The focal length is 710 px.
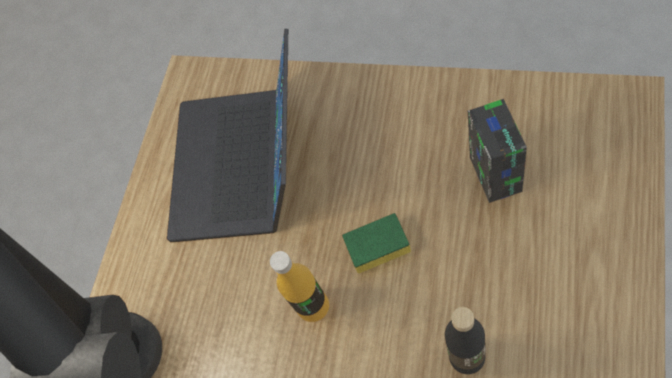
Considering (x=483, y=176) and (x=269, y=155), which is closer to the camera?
(x=483, y=176)

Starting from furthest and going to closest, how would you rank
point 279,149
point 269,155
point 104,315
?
1. point 269,155
2. point 279,149
3. point 104,315

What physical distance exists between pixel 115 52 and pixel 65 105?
10.74 inches

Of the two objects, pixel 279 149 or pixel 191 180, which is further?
pixel 191 180

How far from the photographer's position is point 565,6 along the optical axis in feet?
7.915

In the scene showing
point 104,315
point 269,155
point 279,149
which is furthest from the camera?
point 269,155

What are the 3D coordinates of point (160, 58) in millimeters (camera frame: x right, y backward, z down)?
(-657, -2655, -489)

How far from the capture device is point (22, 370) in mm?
847

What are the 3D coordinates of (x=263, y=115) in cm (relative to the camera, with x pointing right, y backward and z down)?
(-14.8, -145.7, -15.0)

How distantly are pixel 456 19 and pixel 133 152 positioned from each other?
3.999 ft

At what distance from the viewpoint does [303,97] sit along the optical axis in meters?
1.474

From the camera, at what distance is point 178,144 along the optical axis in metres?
1.467

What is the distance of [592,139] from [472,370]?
0.488 m

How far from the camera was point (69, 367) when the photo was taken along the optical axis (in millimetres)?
840

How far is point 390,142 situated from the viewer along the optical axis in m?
1.389

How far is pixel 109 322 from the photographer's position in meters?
1.130

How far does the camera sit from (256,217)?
1.357 m

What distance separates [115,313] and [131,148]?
56.48 inches

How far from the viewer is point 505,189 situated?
1260 mm

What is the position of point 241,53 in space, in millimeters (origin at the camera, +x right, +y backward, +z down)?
(-346, -2591, -493)

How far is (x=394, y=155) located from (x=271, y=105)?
0.928 ft

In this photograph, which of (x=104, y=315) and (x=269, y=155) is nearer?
(x=104, y=315)

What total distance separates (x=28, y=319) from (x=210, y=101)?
75.2 cm
